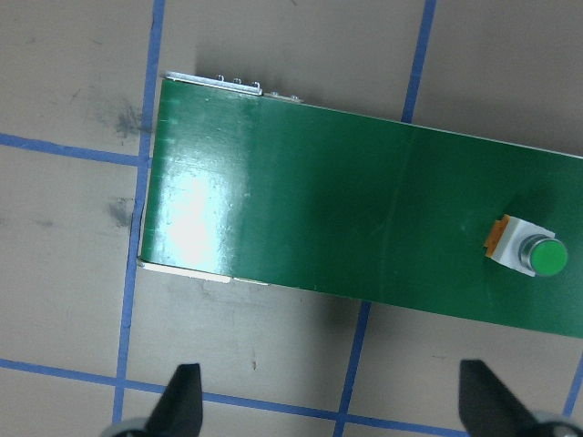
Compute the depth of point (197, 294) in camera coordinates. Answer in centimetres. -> I'd say 43.0 centimetres.
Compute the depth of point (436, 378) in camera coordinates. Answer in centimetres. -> I'd say 44.5 centimetres.
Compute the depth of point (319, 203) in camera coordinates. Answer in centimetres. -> I'd say 34.5 centimetres.
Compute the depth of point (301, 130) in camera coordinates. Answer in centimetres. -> I'd say 33.6 centimetres.
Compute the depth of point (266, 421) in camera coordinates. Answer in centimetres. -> I'd say 45.4 centimetres.
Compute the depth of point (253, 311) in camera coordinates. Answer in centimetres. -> I'd say 43.3 centimetres.
